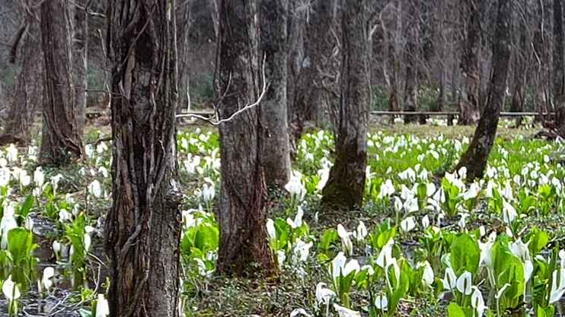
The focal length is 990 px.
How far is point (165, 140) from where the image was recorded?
3.27m

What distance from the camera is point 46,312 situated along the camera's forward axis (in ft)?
18.3

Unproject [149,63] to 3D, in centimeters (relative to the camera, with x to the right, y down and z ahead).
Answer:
(-44, -31, 323)

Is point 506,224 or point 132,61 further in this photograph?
point 506,224

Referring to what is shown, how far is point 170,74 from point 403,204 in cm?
504

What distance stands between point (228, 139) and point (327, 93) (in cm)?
1195

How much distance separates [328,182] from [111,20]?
5.64 metres

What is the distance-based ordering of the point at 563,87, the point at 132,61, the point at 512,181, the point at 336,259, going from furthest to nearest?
the point at 563,87 > the point at 512,181 > the point at 336,259 > the point at 132,61

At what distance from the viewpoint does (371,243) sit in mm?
7118

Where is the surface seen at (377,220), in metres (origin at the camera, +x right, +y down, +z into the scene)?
(0.79, 0.52, 8.34)

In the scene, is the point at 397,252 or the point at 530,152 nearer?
the point at 397,252

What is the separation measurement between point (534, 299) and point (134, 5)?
3161mm

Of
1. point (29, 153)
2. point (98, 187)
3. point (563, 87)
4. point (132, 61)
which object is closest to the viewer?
point (132, 61)

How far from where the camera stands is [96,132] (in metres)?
17.2

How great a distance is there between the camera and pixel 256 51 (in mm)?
5853

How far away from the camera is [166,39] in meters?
3.25

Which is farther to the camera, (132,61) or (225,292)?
(225,292)

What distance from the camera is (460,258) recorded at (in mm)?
5514

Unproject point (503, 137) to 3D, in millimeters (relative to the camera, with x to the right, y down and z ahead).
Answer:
(4165, -395, 18987)

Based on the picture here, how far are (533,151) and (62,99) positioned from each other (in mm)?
6935

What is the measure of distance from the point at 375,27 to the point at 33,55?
12.0 m

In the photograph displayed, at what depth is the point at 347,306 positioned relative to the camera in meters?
5.13

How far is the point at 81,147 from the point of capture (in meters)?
12.0
